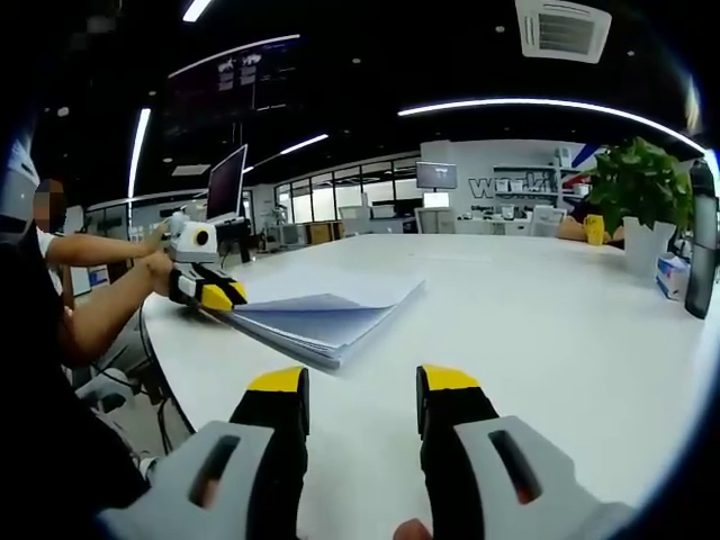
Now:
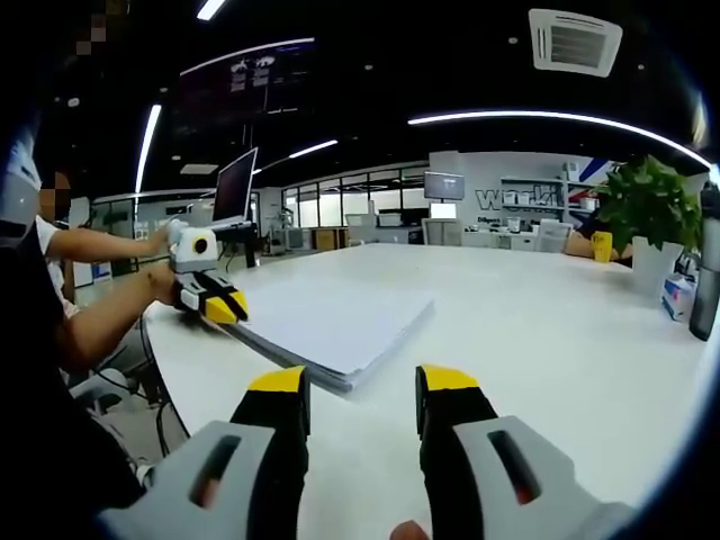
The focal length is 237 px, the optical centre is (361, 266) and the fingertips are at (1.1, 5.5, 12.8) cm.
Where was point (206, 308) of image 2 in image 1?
[203, 295]
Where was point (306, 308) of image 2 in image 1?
[299, 294]
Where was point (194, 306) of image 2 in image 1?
[190, 293]
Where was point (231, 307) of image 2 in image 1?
[228, 294]
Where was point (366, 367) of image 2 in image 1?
[353, 341]
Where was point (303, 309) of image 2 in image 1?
[296, 295]
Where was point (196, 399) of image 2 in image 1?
[198, 391]
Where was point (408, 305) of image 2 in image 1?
[401, 287]
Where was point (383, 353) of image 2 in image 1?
[373, 328]
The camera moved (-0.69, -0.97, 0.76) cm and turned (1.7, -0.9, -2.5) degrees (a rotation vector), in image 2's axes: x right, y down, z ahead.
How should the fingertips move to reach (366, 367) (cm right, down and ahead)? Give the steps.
Match in image 1: (353, 341)
Lens distortion: too large to triangulate
Estimated depth ≈ 17.6 cm
Right of the camera ≈ 0.4 cm
Down from the camera ≈ 8.0 cm
Offset = (right, down, depth) − fingertips = (0.4, 8.0, 17.6) − (1.1, 5.5, 12.8) = (-0.7, 2.5, 4.8) cm
Would closing now pinch that exact spot? no
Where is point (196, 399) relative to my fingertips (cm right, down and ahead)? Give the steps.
Match in image 1: (198, 391)
Lens distortion: too large to triangulate
Estimated depth ≈ 13.8 cm
Right of the camera ≈ -13.7 cm
Down from the camera ≈ 11.1 cm
Offset = (right, down, depth) − fingertips = (-13.7, 11.1, 13.8) − (1.1, 5.5, 12.8) = (-14.8, 5.6, 1.0) cm
Would closing now pinch that exact spot? no
